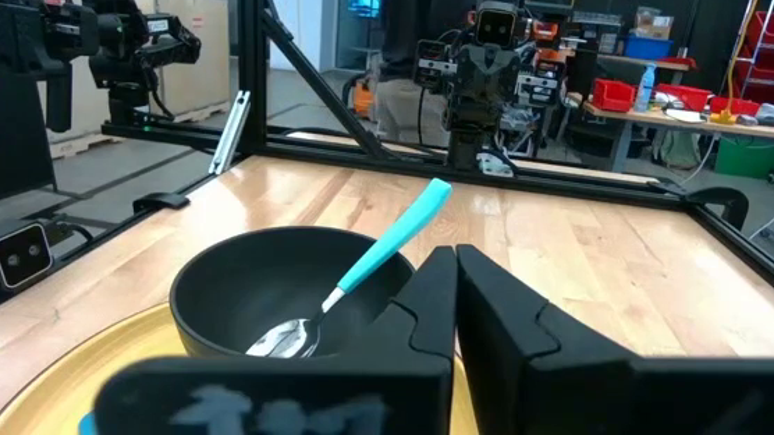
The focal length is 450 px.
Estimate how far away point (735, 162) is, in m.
3.805
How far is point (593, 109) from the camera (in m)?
2.289
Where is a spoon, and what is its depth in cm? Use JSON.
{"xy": [290, 339], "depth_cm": 29.4}
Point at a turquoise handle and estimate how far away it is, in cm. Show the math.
Position in the image: (429, 202)
Edges: (346, 292), (447, 183)
Size in pixels = √((447 − 346)² + (292 − 183)²) = 149 px
Real size ≈ 10.7 cm
Depth = focal length × real size ÷ size in pixels = 450 × 10.7 ÷ 149 = 32.3 cm
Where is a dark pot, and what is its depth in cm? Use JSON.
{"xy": [259, 280], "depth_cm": 32.7}
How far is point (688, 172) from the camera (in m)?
3.685
